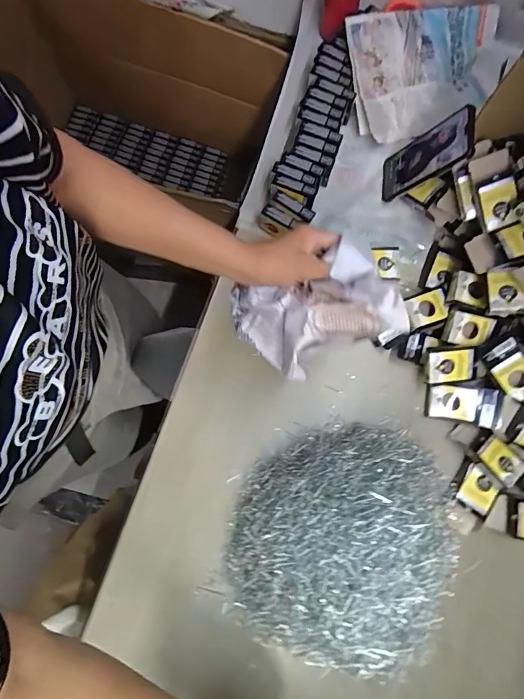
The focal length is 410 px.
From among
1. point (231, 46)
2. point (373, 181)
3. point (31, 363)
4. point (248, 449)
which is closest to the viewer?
point (31, 363)

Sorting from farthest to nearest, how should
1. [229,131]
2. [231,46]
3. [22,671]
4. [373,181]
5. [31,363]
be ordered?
[229,131] > [231,46] > [373,181] > [22,671] > [31,363]

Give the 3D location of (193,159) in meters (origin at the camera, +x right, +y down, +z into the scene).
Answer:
(-0.195, -0.539, 1.158)

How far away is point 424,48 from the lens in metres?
0.68

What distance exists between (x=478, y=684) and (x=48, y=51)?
1.47 metres

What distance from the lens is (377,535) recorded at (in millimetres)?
454

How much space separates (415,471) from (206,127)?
95.9 centimetres

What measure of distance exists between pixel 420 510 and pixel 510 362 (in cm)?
27.2

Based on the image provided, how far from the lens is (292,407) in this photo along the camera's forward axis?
24.82 inches

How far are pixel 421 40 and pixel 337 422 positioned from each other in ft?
2.08

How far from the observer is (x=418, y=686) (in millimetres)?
580

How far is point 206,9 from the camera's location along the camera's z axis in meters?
0.84

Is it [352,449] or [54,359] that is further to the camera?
[352,449]

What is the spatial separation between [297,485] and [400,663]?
0.693ft

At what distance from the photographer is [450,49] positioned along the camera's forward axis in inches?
27.34

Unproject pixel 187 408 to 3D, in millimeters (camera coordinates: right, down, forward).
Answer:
(-116, 91, 633)

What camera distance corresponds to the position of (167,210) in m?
0.43

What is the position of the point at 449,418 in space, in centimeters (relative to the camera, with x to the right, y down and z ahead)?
(27.8, 10.2, 60.6)

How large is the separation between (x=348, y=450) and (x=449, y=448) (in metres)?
0.17

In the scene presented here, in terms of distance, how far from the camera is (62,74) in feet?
3.29

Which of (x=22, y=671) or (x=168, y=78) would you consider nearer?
(x=22, y=671)

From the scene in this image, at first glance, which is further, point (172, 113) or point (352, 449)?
point (172, 113)

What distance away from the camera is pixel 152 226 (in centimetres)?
43.0
